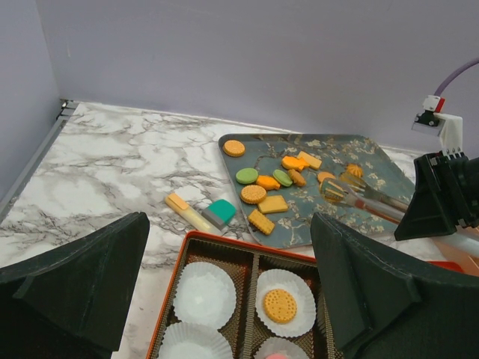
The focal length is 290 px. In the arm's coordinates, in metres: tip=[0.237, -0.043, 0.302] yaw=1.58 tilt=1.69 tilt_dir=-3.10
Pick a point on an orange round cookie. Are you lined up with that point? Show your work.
Orange round cookie: pixel (280, 306)
Going straight down, the gripper lands: below the picture
Gap right in the picture: about 0.124 m
Gap up in the picture: about 0.088 m
Picture right, in the arm's axes = (cos(yaw), sin(yaw)) = (cos(1.58), sin(1.58)) = (-0.009, 1.000)
Picture up, in the arm's axes = (-sin(yaw), cos(yaw)) = (-1.000, -0.009)
Move = gap right * picture right + gap up * picture up = 0.124 * (-0.009, 1.000) + 0.088 * (-1.000, -0.009) = (-0.089, 0.123) m
New position = tip + move = (0.237, -0.043) + (-0.089, 0.123) = (0.148, 0.080) m
Distance to move = sqrt((-0.089)^2 + 0.123^2) = 0.152 m
Lined up (within 0.02 m)? 0.152 >= 0.02, so no
